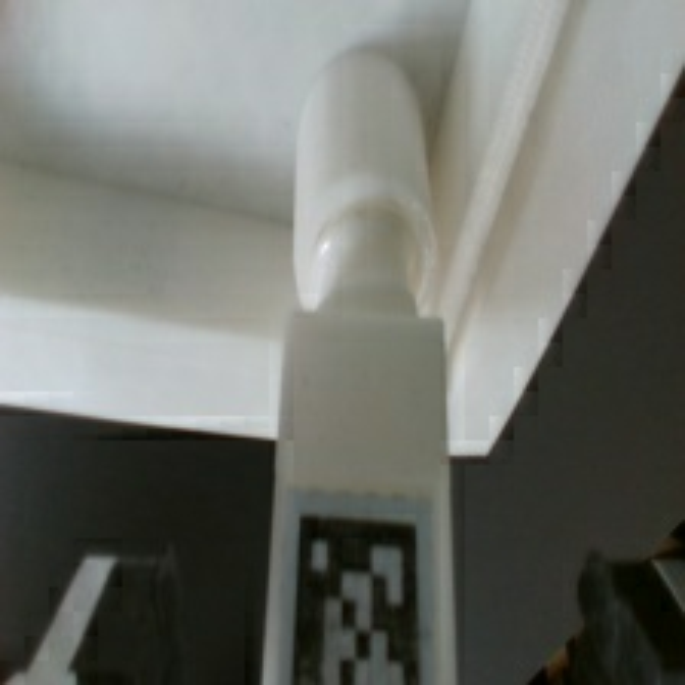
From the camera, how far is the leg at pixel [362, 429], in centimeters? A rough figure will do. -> The leg at pixel [362, 429] sits about 9cm away.
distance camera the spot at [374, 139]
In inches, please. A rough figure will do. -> 4in, roughly.
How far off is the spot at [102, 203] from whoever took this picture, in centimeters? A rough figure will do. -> Close to 13cm.
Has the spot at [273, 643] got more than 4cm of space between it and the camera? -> Yep
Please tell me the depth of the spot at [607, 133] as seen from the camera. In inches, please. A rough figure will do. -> Roughly 4in.
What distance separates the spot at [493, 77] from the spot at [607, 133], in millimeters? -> I get 24mm.
